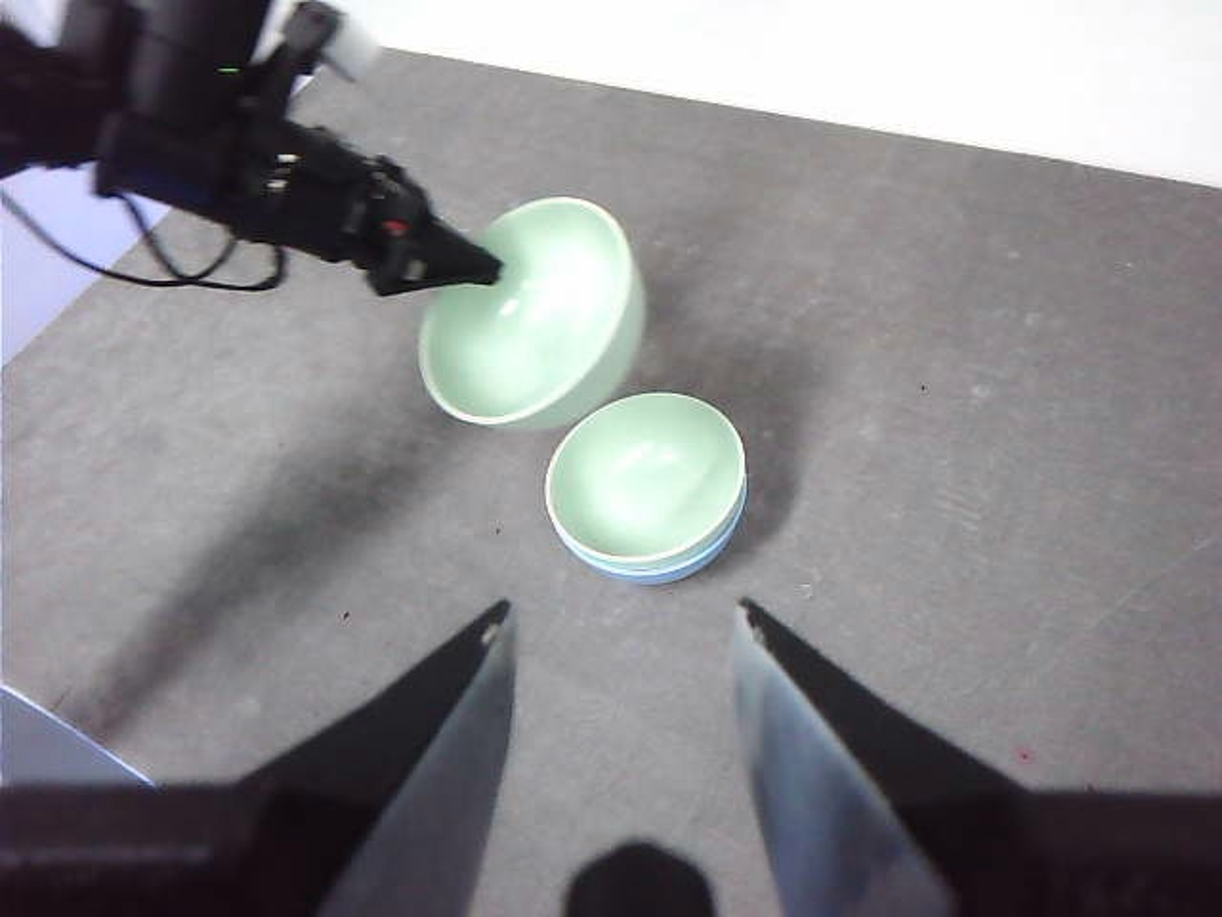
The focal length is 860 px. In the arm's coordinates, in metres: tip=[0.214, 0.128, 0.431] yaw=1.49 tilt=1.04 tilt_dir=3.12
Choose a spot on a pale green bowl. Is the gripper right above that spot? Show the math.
Pale green bowl: at (524, 352)
Going straight down, the gripper lands: below the image
Offset right in the image: about -0.096 m
Offset up in the image: about 0.341 m
Image right, in the arm's axes = (cos(yaw), sin(yaw)) = (cos(1.49), sin(1.49)) = (0.081, 0.997)
Image up, in the arm's axes = (-sin(yaw), cos(yaw)) = (-0.997, 0.081)
Move = offset right * image right + offset up * image up = -0.096 * (0.081, 0.997) + 0.341 * (-0.997, 0.081) = (-0.348, -0.068) m
Goal = tip + move = (0.214, 0.128) + (-0.348, -0.068) = (-0.134, 0.060) m
Distance to move = sqrt((-0.348)^2 + (-0.068)^2) = 0.355 m
Lined up (within 0.02 m)? 0.355 >= 0.02, so no
